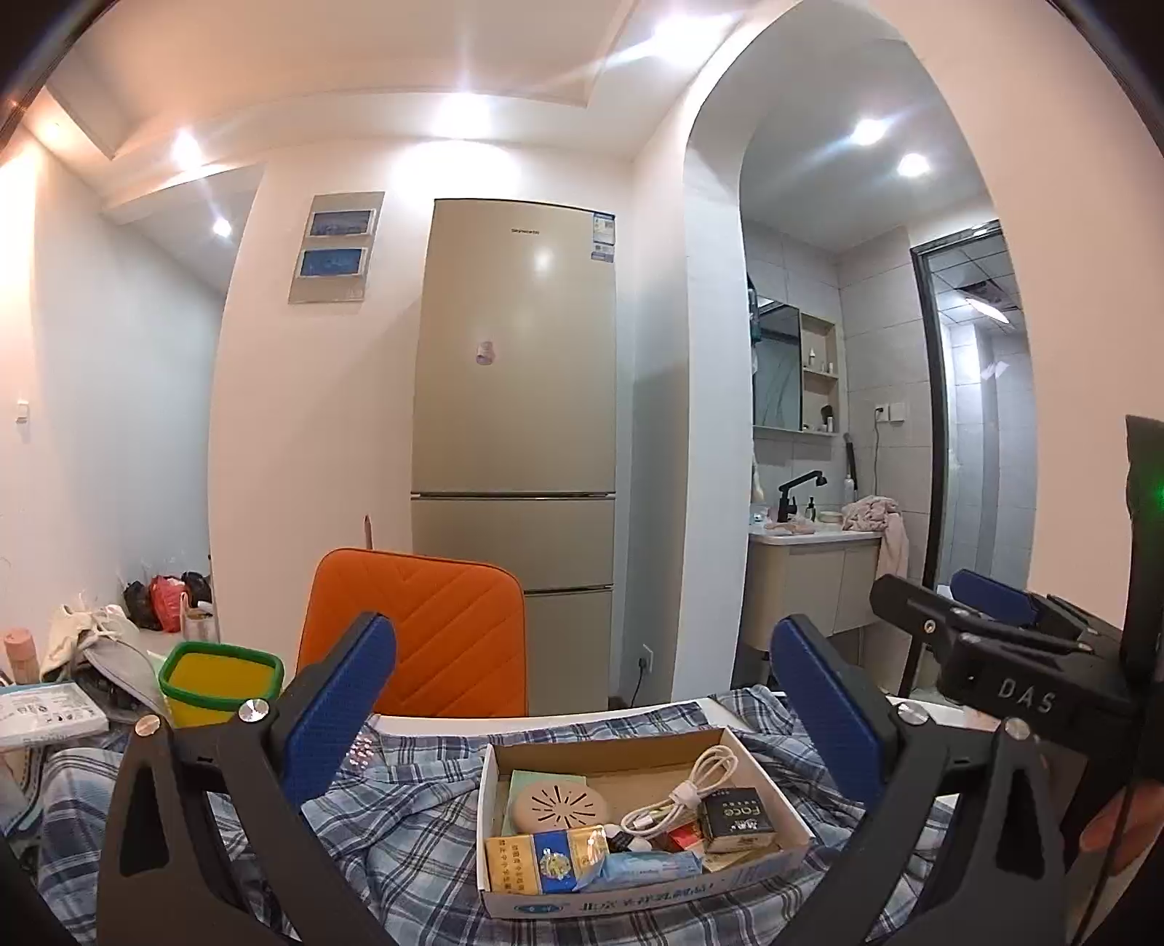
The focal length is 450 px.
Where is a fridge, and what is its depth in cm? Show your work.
Pixel: (517, 437)
Edge pixels: (411, 455), (615, 457)
Size in the image = √((615 − 411)² + (457 − 455)²) = 204 px
Actual size ≈ 51.8 cm
Distance = focal length × actual size / size in the image = 450 × 51.8 / 204 = 114.3 cm
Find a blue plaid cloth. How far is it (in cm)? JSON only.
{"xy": [408, 801], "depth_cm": 29.6}
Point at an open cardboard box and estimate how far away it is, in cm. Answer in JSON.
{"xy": [619, 757], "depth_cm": 38.2}
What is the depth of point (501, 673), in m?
0.522
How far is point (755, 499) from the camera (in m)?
1.393
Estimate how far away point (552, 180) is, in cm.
158.8
